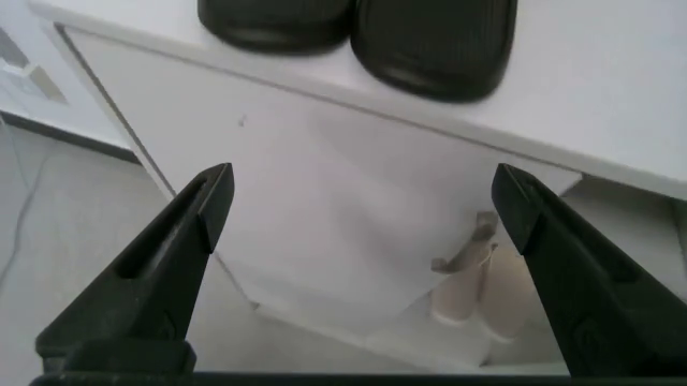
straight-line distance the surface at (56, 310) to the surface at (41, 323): 0.04 m
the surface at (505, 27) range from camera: 0.23 m
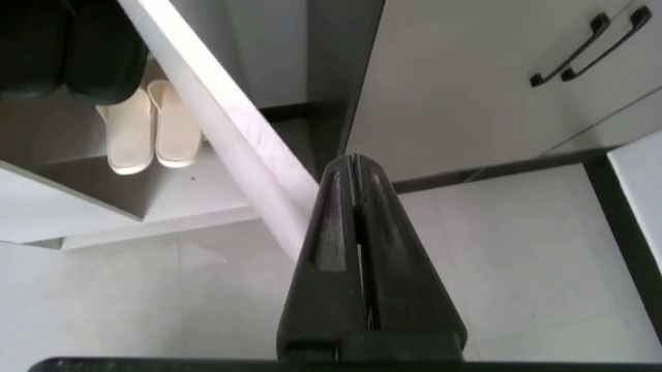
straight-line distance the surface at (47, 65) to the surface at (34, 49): 0.02 m
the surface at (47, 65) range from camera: 0.37 m
